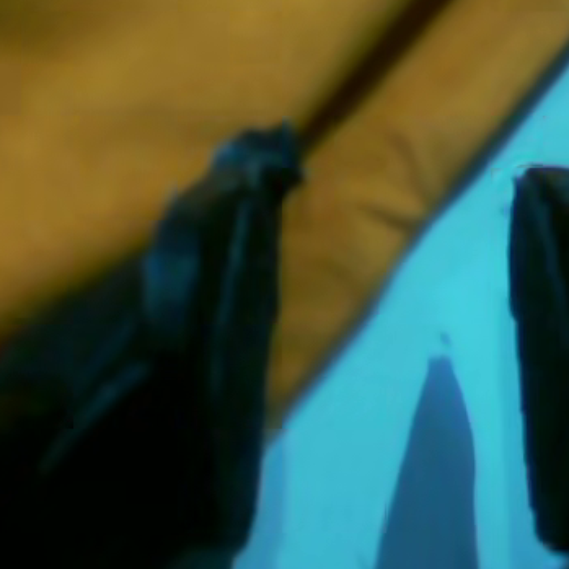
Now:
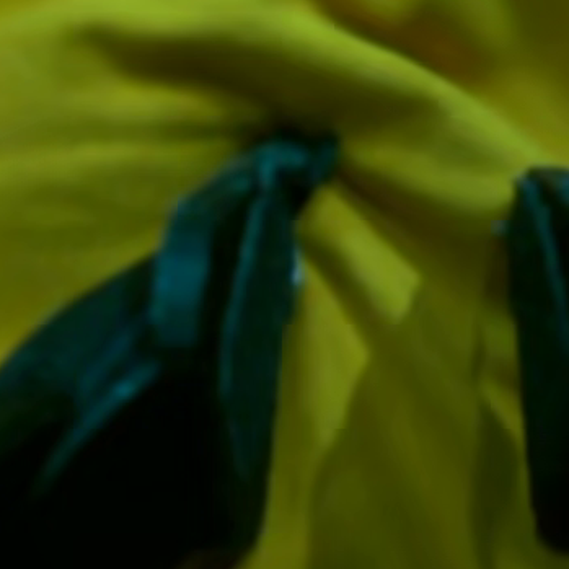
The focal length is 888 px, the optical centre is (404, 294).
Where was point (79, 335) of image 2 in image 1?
on the gripper
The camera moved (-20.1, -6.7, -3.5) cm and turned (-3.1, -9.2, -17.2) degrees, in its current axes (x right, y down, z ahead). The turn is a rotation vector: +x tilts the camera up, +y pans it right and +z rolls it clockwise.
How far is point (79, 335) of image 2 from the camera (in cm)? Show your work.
Same point in image 1: it moves with the camera, so can't triangulate
Depth ~ 8.0 cm
